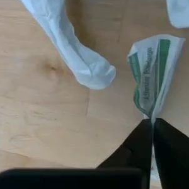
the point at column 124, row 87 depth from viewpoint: 0.105 meters
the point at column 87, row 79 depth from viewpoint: 0.094 meters
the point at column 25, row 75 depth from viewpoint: 0.122 meters
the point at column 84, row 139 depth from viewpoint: 0.135 meters
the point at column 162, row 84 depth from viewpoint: 0.096 meters
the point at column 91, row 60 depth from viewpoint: 0.089 meters
